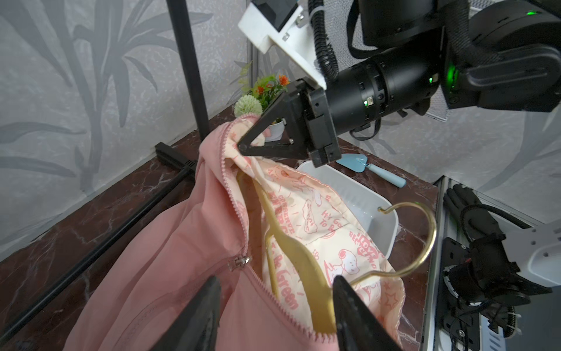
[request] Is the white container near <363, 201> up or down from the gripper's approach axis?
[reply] down
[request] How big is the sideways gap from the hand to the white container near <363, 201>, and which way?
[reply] 20.9 centimeters right
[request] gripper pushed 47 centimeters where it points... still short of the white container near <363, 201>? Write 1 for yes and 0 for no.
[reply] 0
